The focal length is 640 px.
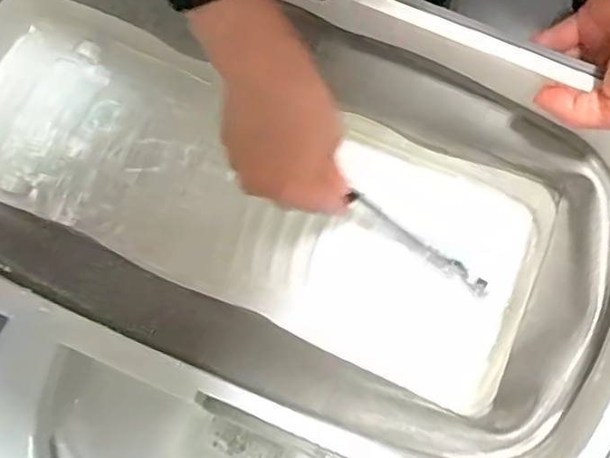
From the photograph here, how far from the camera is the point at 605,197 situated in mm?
386

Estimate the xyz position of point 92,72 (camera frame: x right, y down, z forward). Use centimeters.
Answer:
(-17.8, -13.3, 54.7)

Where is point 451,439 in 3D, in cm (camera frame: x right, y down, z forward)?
(8.5, 12.0, 37.5)

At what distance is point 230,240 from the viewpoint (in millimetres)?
511

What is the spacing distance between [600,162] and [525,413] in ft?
0.529

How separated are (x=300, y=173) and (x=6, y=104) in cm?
29.6

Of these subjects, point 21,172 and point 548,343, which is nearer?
point 548,343

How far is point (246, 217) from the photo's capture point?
20.16 inches

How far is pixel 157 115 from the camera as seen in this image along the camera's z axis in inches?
21.12

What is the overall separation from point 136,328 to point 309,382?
0.108 meters

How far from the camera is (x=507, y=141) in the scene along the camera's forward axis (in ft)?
1.333

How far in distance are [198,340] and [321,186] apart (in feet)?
0.390

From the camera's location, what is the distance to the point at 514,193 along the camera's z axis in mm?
498

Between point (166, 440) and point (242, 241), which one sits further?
point (166, 440)

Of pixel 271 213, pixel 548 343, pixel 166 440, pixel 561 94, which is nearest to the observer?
pixel 561 94

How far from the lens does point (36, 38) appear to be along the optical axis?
1.792 ft

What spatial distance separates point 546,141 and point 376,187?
0.160 metres

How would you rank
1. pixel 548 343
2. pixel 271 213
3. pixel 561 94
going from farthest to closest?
pixel 271 213 > pixel 548 343 > pixel 561 94

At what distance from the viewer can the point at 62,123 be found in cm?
54.1

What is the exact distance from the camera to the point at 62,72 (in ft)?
1.807

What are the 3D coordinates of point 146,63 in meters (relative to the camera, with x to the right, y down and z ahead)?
(-0.132, -0.140, 0.539)

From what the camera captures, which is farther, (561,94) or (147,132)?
(147,132)

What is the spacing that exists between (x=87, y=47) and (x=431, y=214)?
316mm
